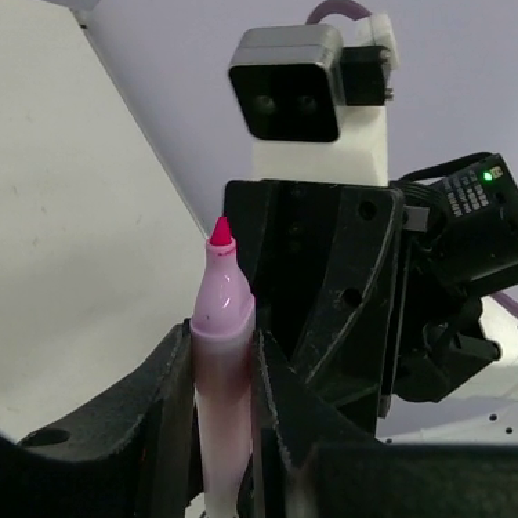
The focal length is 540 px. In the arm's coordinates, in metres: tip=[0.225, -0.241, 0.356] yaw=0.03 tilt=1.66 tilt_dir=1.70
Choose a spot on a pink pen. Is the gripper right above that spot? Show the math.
Pink pen: pixel (223, 323)
Spot straight below the gripper: left of the picture
Gap right in the picture ~ -0.011 m, ignoring height (the point only appears right of the landing spot because of the viewpoint)
Gap up in the picture ~ -0.009 m
Picture right, in the arm's axes = (cos(yaw), sin(yaw)) = (cos(0.03), sin(0.03)) = (1.000, 0.030)
Picture up, in the arm's axes = (-sin(yaw), cos(yaw)) = (-0.030, 1.000)
Move = gap right * picture right + gap up * picture up = -0.011 * (1.000, 0.030) + (-0.009) * (-0.030, 1.000) = (-0.011, -0.009) m
Target = tip + move = (0.225, -0.241) + (-0.011, -0.009) = (0.214, -0.250) m
Length of the move = sqrt((-0.011)**2 + (-0.009)**2) = 0.014 m
Lined up (within 0.02 m)? 0.014 < 0.02, so yes
